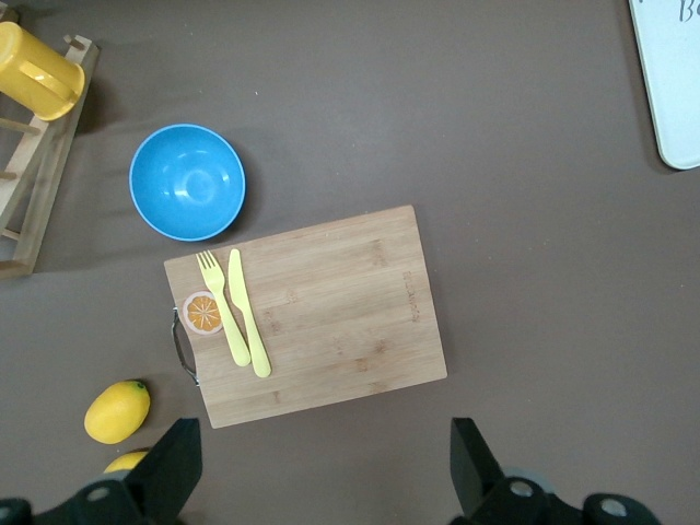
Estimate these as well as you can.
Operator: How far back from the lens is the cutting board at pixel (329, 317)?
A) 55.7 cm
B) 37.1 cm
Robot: A) 55.7 cm
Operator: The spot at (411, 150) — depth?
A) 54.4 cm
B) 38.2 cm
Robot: A) 54.4 cm
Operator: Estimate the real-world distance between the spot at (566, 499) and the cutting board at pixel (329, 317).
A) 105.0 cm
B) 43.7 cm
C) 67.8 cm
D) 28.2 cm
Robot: B) 43.7 cm
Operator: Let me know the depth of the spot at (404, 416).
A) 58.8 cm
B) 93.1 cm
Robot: A) 58.8 cm
